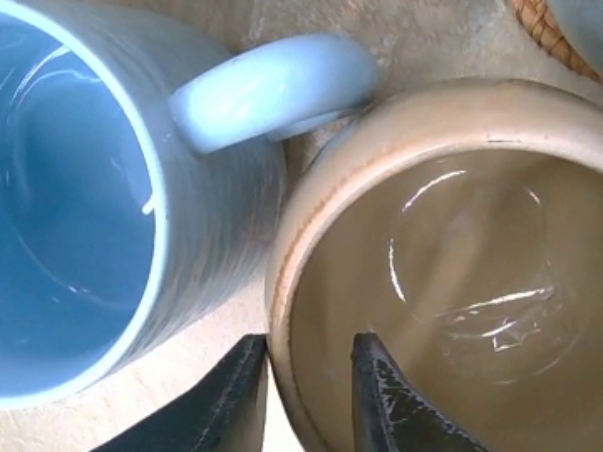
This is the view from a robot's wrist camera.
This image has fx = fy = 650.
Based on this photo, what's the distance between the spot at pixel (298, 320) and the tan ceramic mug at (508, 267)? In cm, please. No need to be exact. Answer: Approx. 8 cm
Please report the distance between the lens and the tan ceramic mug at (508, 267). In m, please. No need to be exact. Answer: Approx. 0.19 m
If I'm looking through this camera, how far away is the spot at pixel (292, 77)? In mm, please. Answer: Approx. 134 mm
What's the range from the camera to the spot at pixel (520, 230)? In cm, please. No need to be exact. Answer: Approx. 19 cm
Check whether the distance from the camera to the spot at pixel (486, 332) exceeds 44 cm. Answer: Nope
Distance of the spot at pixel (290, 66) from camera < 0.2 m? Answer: Yep
